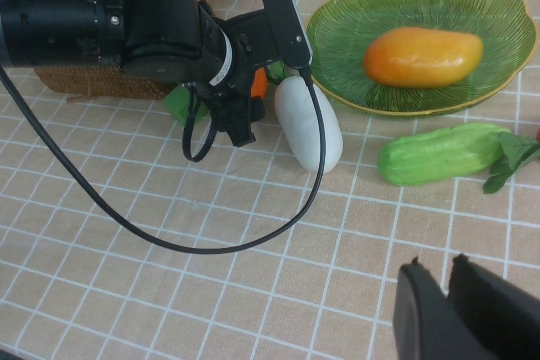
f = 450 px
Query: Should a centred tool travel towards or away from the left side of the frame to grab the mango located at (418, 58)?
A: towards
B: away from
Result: B
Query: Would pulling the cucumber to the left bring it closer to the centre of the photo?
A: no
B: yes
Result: B
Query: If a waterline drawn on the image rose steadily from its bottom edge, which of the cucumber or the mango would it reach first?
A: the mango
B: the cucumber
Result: B
